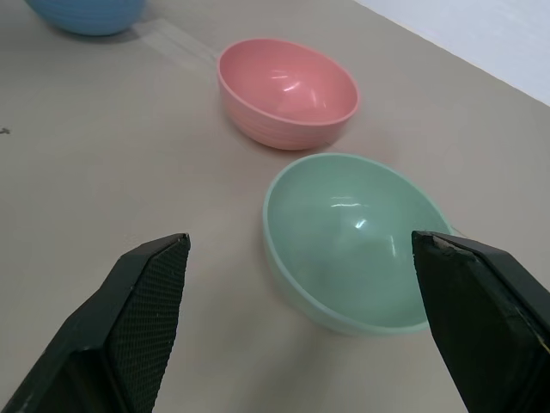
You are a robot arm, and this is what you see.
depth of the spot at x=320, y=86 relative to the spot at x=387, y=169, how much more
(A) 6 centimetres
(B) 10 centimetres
B

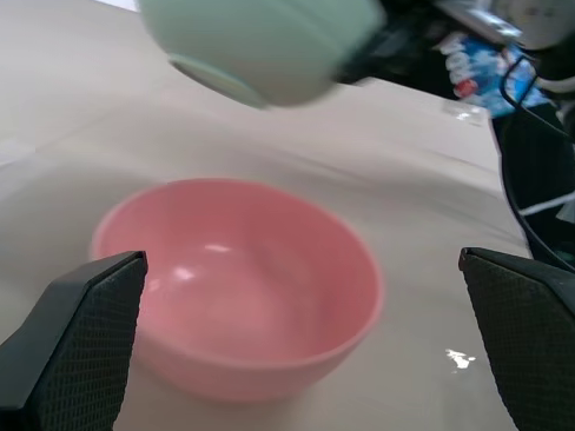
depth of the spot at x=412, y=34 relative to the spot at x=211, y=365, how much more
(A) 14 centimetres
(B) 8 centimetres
B

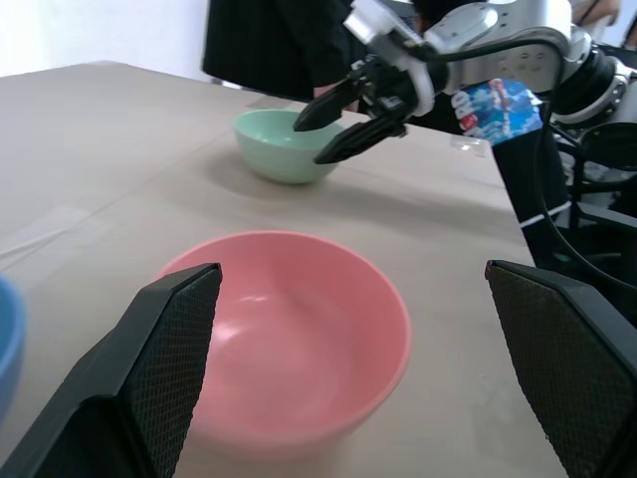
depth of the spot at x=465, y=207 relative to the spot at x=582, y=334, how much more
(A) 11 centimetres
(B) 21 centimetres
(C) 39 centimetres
C

